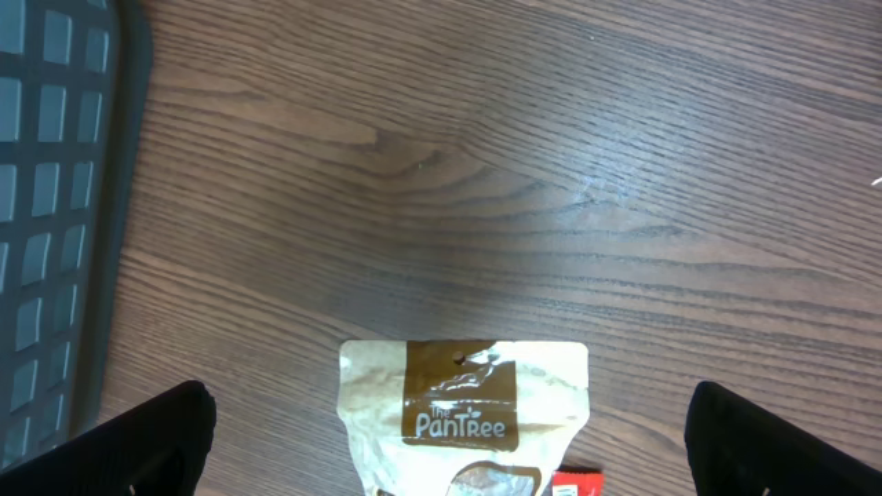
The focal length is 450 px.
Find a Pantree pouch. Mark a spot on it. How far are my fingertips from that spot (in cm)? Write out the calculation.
Where the fingertips would meet: at (438, 407), depth ~ 9.5 cm
Pantree pouch: at (463, 411), depth ~ 27.2 cm
Ahead = object depth - fingertip depth = 27.2 - 9.5 = 17.7 cm
Right of the fingertips ~ 1.3 cm
Down from the fingertips ~ 6.5 cm
Straight-line distance = sqrt(ahead**2 + right**2 + down**2) = sqrt(17.7**2 + 1.3**2 + 6.5**2) = 18.9 cm
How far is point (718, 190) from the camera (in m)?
0.26
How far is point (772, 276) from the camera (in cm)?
26.0
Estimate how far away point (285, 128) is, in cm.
27.3
